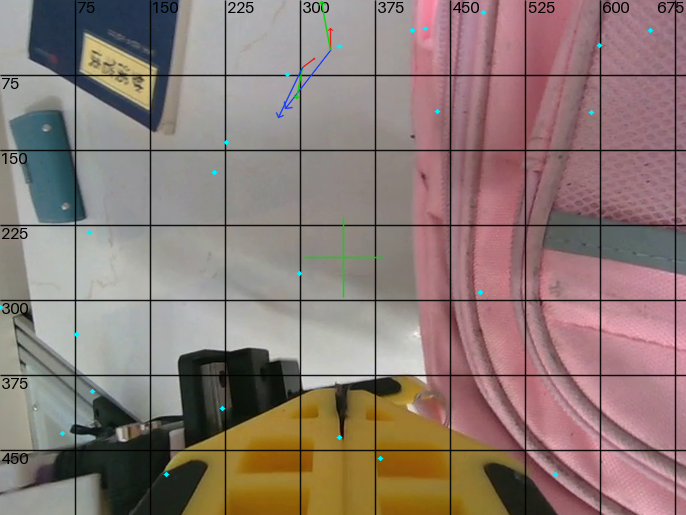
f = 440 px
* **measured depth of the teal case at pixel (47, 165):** 0.41 m
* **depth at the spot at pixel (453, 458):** 0.07 m
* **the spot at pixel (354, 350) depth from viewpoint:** 0.28 m
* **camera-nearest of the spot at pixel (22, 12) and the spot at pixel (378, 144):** the spot at pixel (378, 144)
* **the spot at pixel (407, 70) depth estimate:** 0.22 m
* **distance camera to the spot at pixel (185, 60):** 0.30 m
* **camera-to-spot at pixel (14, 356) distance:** 0.62 m
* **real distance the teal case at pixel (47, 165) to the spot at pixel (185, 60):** 0.21 m
